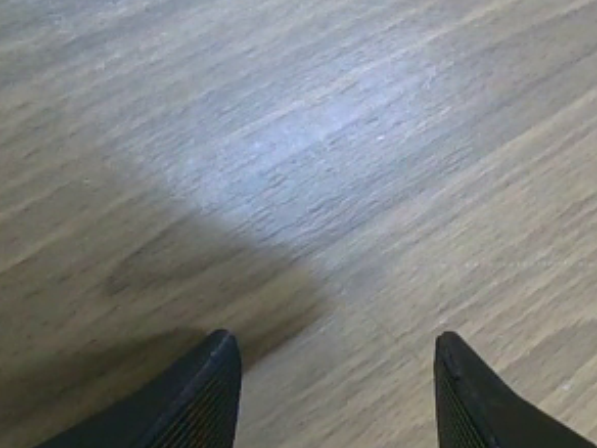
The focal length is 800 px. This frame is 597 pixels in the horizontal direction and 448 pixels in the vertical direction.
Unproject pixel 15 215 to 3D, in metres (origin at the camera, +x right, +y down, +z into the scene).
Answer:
(-0.044, -0.001, 0.129)

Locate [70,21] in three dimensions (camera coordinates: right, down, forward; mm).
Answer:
(-34, -31, 125)

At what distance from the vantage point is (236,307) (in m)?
0.15

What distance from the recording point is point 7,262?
0.13m

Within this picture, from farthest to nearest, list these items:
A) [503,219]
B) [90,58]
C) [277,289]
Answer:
[503,219], [277,289], [90,58]

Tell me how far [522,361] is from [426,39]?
87mm

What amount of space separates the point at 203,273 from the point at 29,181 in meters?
0.04

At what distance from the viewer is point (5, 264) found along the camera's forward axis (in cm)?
13.0

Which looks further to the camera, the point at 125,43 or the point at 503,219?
the point at 503,219

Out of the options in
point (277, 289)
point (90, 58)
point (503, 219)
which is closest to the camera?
point (90, 58)

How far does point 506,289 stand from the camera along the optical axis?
189 millimetres

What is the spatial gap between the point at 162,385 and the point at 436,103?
8.4 centimetres

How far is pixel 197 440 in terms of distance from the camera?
0.11 metres

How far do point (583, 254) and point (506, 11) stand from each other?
69 millimetres

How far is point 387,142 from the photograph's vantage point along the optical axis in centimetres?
16.1

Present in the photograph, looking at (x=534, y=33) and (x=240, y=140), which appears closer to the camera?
(x=240, y=140)

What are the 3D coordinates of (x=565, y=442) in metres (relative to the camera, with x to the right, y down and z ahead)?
(0.031, 0.025, 0.089)

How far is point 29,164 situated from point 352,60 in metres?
0.06

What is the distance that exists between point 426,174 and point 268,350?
49mm

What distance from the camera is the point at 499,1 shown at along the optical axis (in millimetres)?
166

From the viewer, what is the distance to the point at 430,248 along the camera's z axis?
0.569 ft

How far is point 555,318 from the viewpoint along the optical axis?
201 millimetres

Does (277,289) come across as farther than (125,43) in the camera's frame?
Yes
